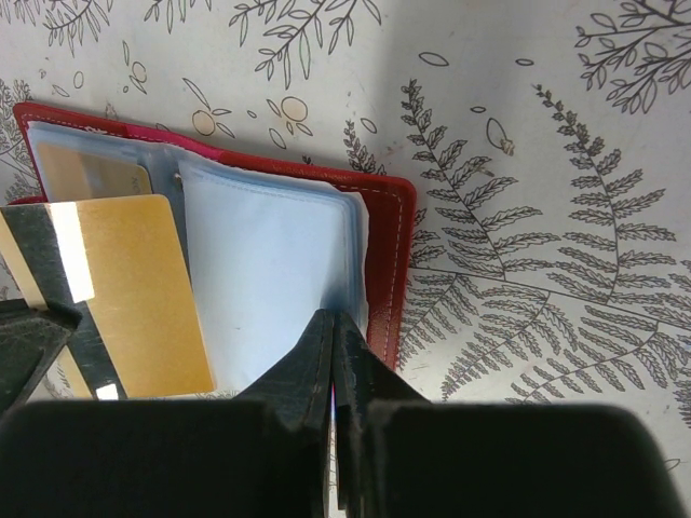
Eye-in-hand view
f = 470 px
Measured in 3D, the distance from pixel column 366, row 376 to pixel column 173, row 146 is 10.2 cm.
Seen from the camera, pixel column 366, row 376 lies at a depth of 9.1 cm.
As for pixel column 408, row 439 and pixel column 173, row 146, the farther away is pixel column 173, row 146.
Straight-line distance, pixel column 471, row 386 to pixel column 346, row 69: 10.2 cm.
